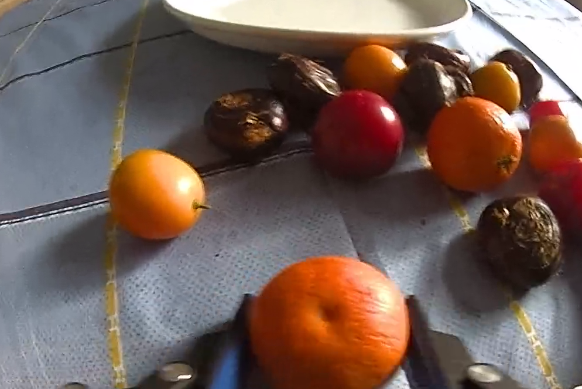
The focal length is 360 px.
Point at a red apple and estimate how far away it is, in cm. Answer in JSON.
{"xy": [358, 130], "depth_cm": 14.9}
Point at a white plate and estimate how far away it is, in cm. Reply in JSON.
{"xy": [267, 0], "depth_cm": 28.8}
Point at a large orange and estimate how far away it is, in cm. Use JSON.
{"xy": [329, 323], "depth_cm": 8.7}
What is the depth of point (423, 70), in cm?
17.1
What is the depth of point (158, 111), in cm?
19.1
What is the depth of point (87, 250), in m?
0.13
